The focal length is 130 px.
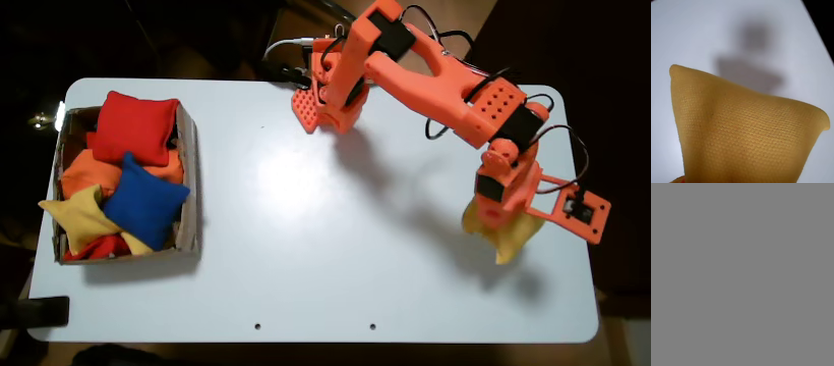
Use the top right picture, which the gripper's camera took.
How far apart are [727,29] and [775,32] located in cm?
6.3

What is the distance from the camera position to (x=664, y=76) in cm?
15.7

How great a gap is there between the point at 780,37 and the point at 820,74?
0.078 meters

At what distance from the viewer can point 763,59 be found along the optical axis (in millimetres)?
176

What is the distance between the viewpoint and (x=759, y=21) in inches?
6.88

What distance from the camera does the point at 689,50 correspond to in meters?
0.161

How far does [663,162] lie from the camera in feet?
0.517

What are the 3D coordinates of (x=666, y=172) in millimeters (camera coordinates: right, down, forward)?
(-94, 99, 158)

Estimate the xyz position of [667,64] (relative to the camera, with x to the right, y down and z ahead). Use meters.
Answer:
(-0.089, -0.032, 0.157)

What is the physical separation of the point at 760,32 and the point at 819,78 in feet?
0.341

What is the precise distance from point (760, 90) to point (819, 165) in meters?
0.148

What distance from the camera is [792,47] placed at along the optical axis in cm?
18.2

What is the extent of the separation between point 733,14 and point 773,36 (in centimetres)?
5.8

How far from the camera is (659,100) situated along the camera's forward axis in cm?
15.6

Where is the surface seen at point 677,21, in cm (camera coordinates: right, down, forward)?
(-7.7, -8.3, 15.9)

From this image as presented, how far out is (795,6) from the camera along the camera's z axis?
0.598 feet

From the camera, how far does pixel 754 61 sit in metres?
0.174

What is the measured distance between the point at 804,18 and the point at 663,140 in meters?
0.241
